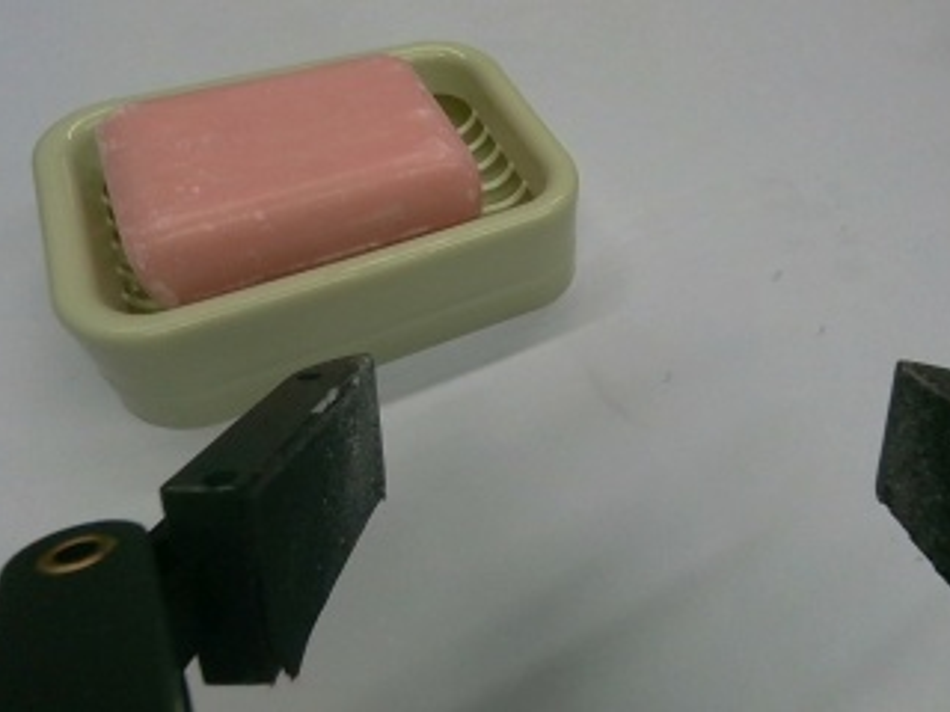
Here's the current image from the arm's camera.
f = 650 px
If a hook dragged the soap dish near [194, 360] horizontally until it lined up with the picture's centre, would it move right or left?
right

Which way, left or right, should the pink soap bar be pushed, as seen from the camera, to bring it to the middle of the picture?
right

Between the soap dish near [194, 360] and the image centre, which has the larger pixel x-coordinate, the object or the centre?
the centre

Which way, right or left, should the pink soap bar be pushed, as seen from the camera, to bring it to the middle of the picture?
right

